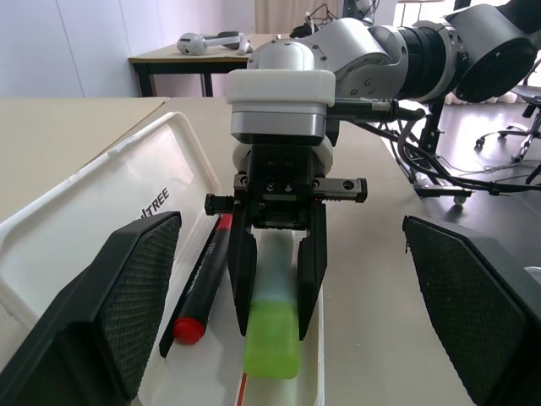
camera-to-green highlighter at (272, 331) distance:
16.3cm
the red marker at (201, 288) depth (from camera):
22.0cm
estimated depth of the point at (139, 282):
7.2cm
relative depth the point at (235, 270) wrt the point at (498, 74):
-9.7cm
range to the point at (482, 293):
6.6cm
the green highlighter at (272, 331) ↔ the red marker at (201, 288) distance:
7.5cm
